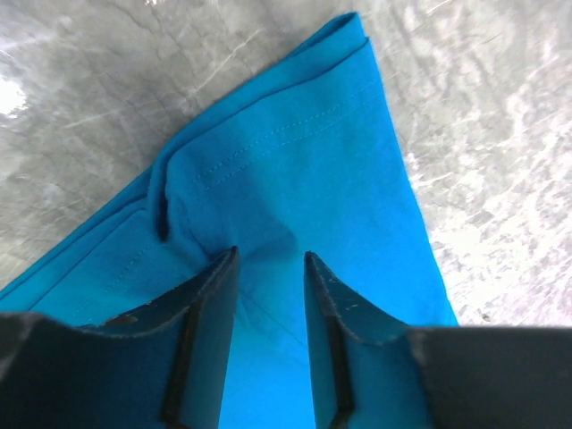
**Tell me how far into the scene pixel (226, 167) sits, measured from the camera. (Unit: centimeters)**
about 13.7cm

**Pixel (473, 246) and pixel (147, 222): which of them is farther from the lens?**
pixel (473, 246)

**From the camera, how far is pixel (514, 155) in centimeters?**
about 21.7cm

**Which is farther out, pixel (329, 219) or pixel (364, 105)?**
pixel (329, 219)

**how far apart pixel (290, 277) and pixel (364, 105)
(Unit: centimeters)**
about 9.2cm

